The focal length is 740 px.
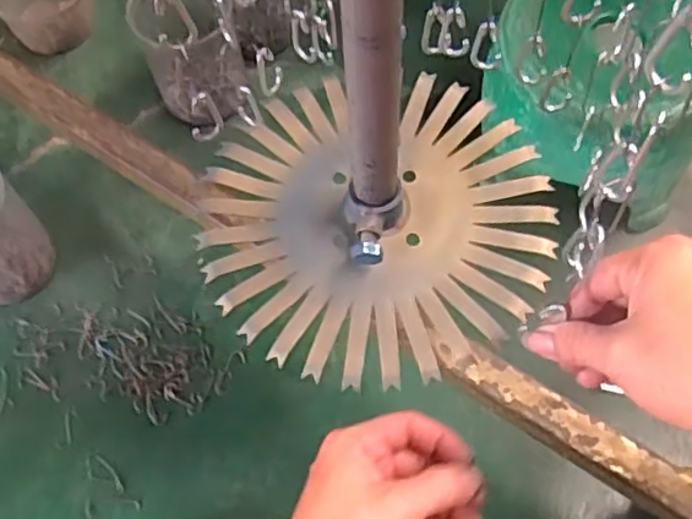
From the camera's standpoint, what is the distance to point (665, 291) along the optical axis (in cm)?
29.9

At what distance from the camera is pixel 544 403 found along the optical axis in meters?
0.525

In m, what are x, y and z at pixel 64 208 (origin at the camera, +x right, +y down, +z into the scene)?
(-0.300, -0.054, 0.787)

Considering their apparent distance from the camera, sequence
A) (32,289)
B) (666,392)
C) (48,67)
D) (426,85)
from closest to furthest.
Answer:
1. (666,392)
2. (426,85)
3. (32,289)
4. (48,67)

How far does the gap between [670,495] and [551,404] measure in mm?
95

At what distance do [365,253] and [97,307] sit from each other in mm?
428

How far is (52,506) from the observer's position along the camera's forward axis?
659mm

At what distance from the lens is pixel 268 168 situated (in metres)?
0.457

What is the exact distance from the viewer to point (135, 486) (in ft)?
2.196

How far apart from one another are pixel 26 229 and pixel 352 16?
1.811 feet

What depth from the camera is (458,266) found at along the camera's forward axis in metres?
0.430

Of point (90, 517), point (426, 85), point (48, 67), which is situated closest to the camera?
point (426, 85)

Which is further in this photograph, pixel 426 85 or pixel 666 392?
pixel 426 85

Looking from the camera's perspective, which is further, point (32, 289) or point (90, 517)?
point (32, 289)

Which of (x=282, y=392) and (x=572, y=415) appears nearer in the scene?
(x=572, y=415)

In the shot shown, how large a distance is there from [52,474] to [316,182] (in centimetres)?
41.4

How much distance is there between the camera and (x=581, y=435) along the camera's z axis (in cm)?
51.3

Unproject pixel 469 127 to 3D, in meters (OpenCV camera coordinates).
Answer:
(0.079, -0.084, 0.469)

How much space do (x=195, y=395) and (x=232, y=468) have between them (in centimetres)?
7.7

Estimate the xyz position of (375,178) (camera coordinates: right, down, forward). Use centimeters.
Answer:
(1.5, -4.3, 38.8)

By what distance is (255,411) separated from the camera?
690mm

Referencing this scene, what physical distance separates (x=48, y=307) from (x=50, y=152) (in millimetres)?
185

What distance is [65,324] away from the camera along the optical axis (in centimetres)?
73.3
